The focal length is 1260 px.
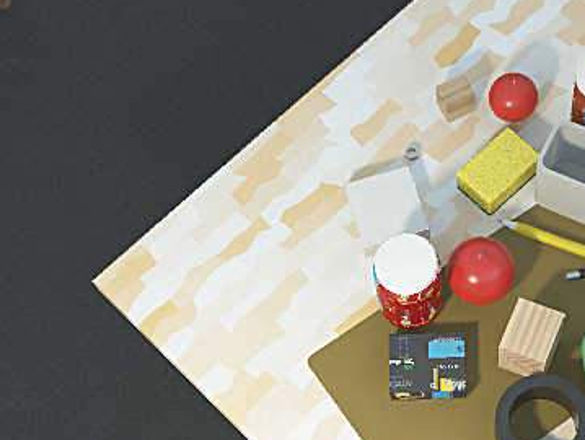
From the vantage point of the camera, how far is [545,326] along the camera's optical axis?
1352 millimetres

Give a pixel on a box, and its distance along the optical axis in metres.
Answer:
(387, 207), 1.485 metres

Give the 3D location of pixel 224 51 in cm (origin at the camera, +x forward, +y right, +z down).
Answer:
(250.9, -13.1, -32.7)

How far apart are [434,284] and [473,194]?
0.173 metres

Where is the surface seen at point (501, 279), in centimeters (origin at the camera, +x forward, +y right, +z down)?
(139.1, 23.2, 6.6)

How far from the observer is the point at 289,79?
2463 mm

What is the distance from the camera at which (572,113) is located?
4.867ft

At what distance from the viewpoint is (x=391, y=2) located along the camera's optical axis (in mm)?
2508

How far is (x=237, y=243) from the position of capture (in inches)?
59.99

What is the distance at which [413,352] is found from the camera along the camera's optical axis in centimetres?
140.1

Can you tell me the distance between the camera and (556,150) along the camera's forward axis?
1.483m

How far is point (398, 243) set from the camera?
1364 mm

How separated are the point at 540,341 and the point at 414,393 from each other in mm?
152
